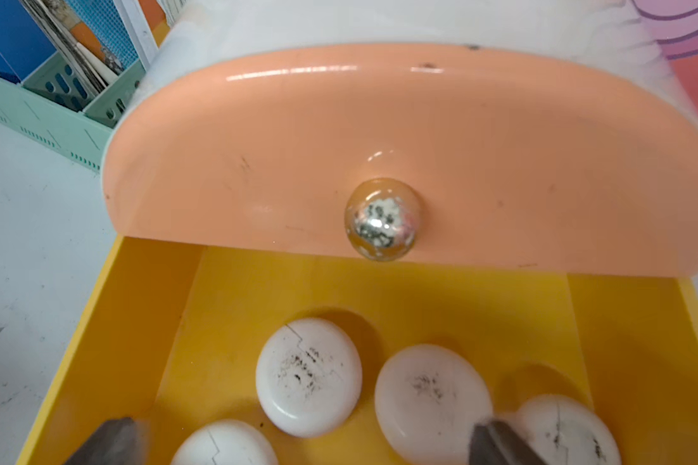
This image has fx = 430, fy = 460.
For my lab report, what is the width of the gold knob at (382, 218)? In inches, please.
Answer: 0.8 in
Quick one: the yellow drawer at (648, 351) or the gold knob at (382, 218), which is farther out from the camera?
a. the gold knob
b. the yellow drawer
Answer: b.
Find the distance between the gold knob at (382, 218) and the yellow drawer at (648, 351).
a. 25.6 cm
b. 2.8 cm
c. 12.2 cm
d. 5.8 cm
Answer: c.
